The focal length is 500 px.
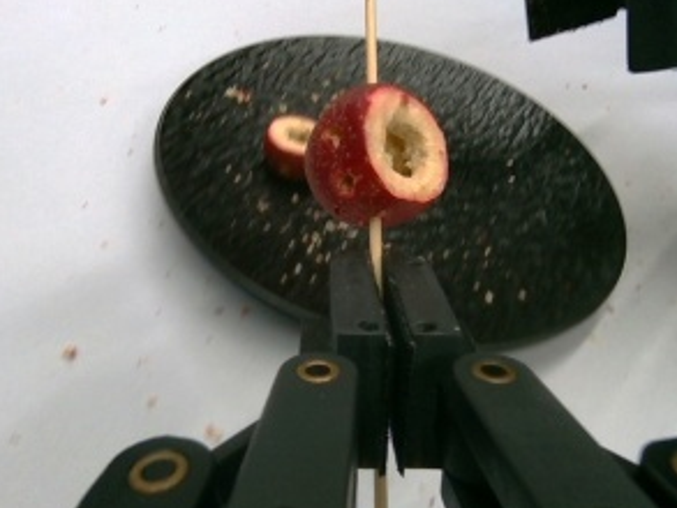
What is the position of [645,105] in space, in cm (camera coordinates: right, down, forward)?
(21.7, -10.5, 36.1)

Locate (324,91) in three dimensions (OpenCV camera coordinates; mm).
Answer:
(-8, -87, 268)

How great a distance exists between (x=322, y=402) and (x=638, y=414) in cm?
17.1

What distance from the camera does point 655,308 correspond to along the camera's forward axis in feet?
0.735

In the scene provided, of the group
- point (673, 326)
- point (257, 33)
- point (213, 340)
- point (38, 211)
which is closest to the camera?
point (213, 340)

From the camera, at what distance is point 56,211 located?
196 millimetres

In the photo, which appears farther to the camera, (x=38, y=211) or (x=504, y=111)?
(x=504, y=111)

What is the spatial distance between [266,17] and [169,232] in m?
0.208

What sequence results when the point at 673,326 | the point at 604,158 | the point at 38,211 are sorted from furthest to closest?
1. the point at 604,158
2. the point at 673,326
3. the point at 38,211

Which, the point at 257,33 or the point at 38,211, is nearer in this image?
the point at 38,211

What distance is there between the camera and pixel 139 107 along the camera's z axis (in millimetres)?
250

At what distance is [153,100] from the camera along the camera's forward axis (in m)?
0.256

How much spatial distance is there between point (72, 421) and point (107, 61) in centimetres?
20.7

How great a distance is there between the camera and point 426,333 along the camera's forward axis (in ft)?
0.239

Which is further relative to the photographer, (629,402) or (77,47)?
(77,47)

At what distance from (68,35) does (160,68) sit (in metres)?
0.059

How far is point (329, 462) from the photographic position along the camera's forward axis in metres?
0.052

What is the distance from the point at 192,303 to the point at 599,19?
0.223 m

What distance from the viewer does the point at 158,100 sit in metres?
0.257

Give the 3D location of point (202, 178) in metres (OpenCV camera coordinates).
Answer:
(-0.055, -0.030, 0.198)

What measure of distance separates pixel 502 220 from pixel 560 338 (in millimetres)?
57

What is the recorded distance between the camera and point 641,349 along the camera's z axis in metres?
0.207

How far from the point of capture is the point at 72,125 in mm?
231
